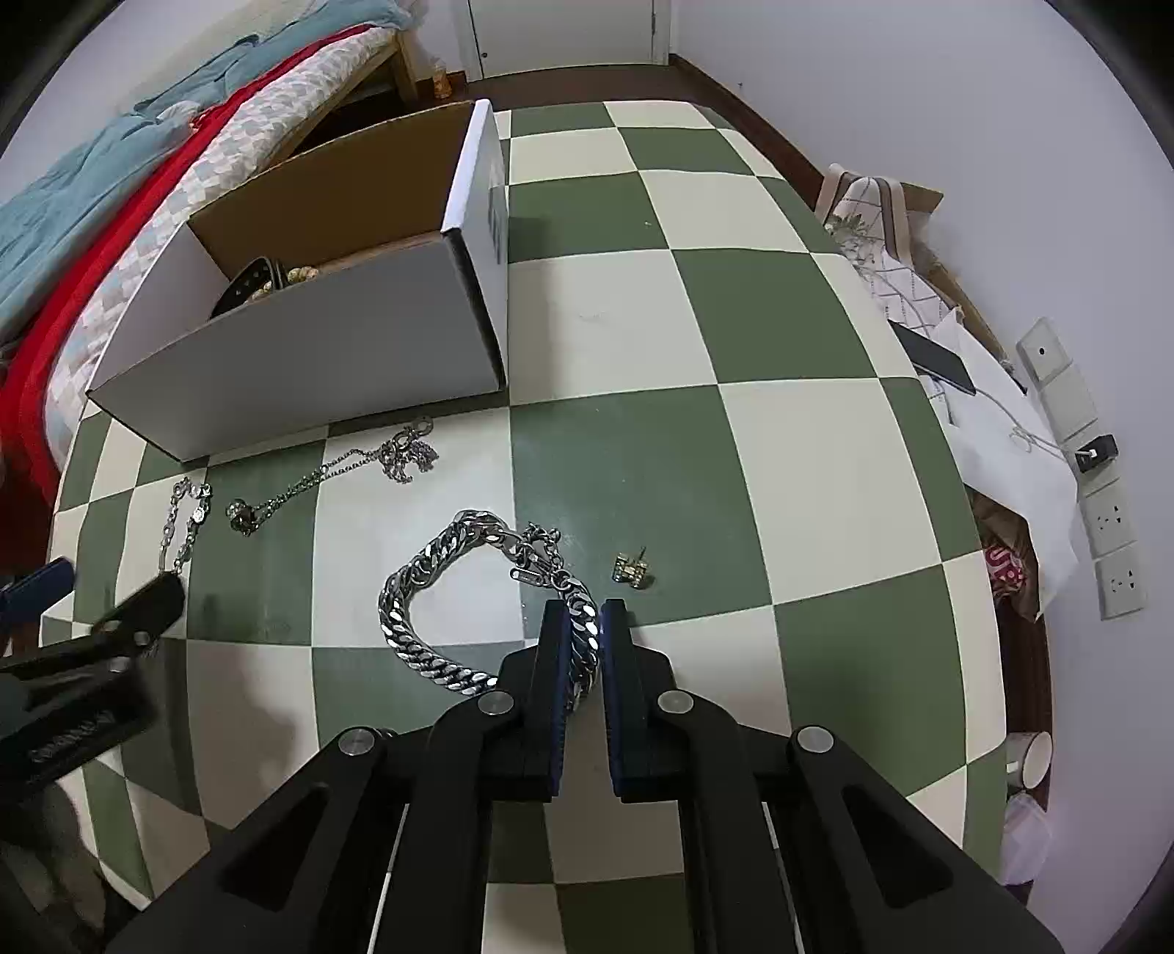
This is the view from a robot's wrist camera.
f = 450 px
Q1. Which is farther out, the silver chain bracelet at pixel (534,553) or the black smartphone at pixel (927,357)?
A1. the black smartphone

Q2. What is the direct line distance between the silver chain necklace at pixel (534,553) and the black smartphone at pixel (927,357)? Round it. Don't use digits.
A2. twenty-three inches

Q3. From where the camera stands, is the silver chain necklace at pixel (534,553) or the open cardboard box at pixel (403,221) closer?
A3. the silver chain necklace

